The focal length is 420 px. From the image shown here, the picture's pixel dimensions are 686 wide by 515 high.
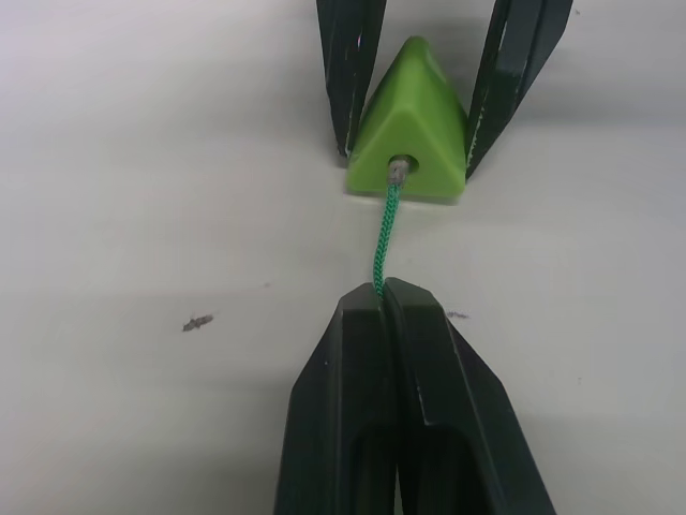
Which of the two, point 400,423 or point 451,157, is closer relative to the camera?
point 400,423

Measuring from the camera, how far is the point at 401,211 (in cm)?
11.5

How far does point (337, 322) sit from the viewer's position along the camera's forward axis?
0.075m

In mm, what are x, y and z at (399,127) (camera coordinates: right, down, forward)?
(13, -31, 100)

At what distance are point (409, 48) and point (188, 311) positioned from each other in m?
0.088

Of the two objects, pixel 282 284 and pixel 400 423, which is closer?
pixel 400 423

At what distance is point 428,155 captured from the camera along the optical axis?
104mm

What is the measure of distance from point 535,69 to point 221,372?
10.1cm

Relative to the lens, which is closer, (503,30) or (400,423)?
(400,423)

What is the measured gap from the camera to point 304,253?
0.110m

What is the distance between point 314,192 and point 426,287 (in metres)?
0.041

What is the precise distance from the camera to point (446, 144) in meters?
0.105

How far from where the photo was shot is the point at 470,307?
0.101 metres

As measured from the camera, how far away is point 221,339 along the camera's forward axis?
100mm

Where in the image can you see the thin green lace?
[383, 235]

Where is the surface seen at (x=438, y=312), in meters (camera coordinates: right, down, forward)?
(0.017, 0.010, 0.073)

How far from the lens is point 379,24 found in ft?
0.334
